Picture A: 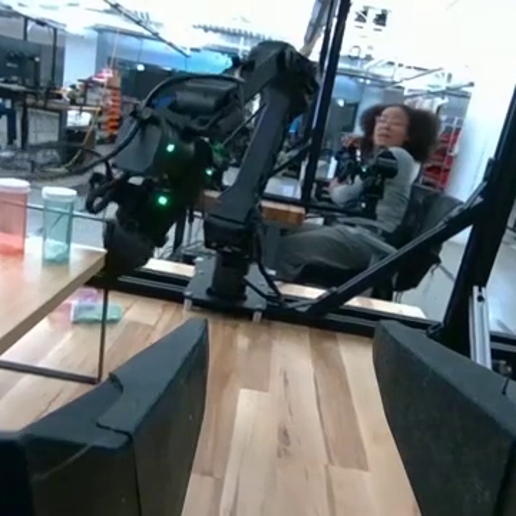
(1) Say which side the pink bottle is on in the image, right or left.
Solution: left
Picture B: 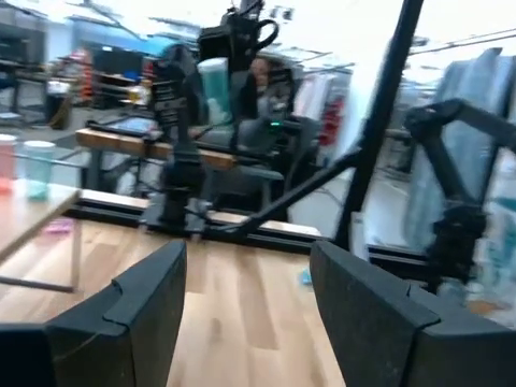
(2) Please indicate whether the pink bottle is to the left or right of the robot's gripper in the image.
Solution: left
